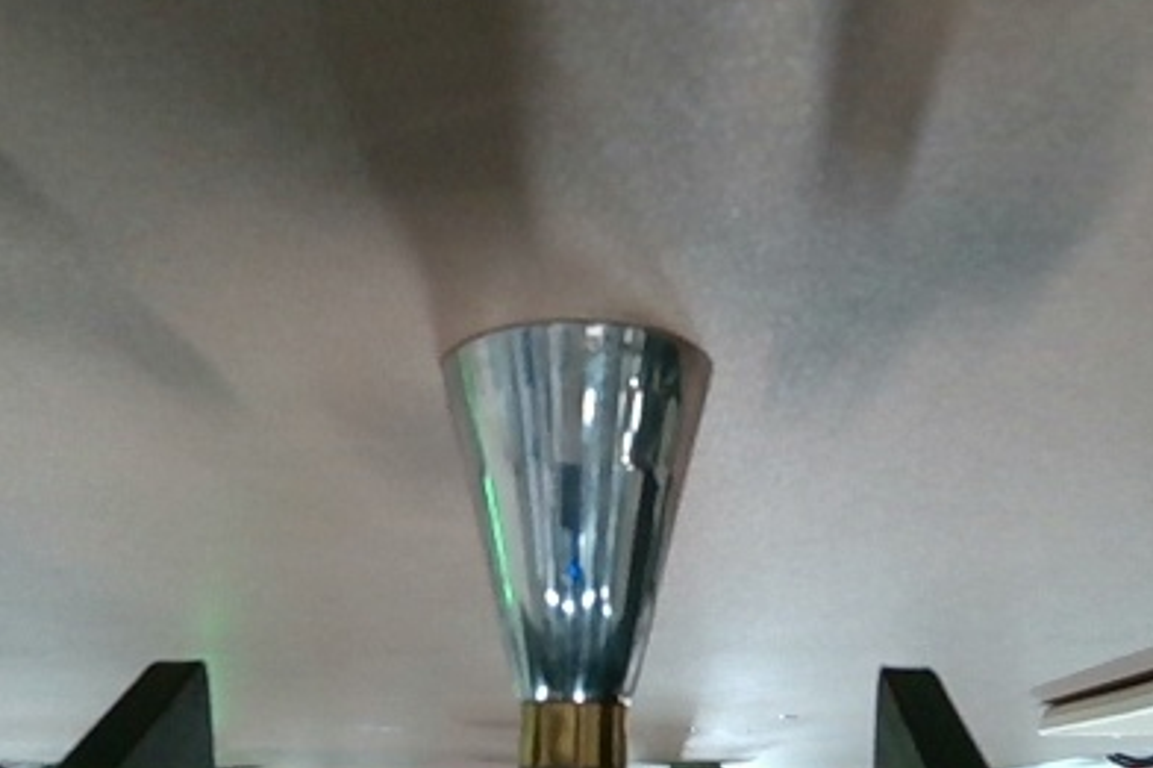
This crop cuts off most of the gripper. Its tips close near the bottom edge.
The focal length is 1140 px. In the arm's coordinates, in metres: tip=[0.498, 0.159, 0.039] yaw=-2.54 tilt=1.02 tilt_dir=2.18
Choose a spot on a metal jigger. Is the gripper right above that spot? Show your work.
Metal jigger: at (577, 410)
Where the gripper would land: (543, 703)
Error right in the picture ≈ 0.007 m
Error up in the picture ≈ 0.031 m
Picture right, in the arm's axes = (cos(yaw), sin(yaw)) = (cos(-2.54), sin(-2.54)) = (-0.824, -0.566)
Picture up, in the arm's axes = (-sin(yaw), cos(yaw)) = (0.566, -0.824)
Move = error right × picture right + error up × picture up = 0.007 × (-0.824, -0.566) + 0.031 × (0.566, -0.824) = (0.012, -0.030) m
Target = tip + move = (0.498, 0.159) + (0.012, -0.030) = (0.510, 0.129) m
Length of the move = √(0.012² + (-0.030)²) = 0.032 m
Lined up (within 0.02 m)? 0.032 ≥ 0.02, so no
